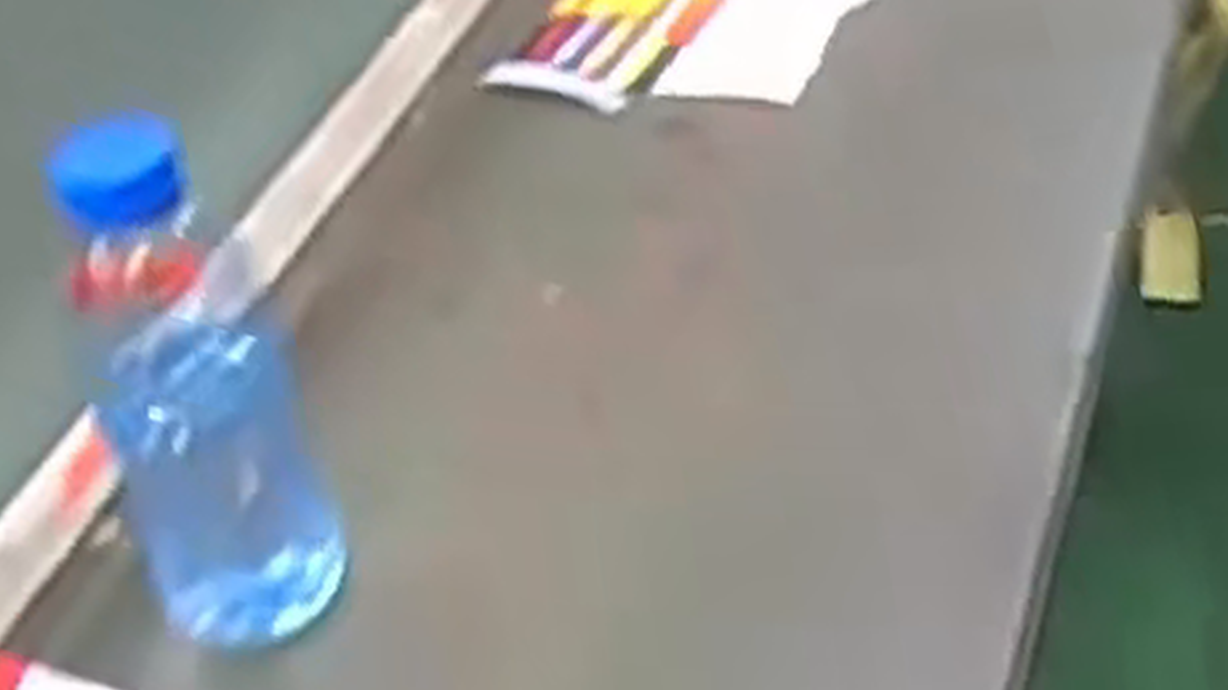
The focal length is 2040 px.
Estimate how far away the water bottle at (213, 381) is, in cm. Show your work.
Edges: (102, 117), (281, 641)
Real size ≈ 19.8 cm
Size in the image = sqrt((281 - 102)^2 + (641 - 117)^2) = 554 px
Depth = focal length * real size / size in the image = 2040 * 19.8 / 554 = 72.9 cm
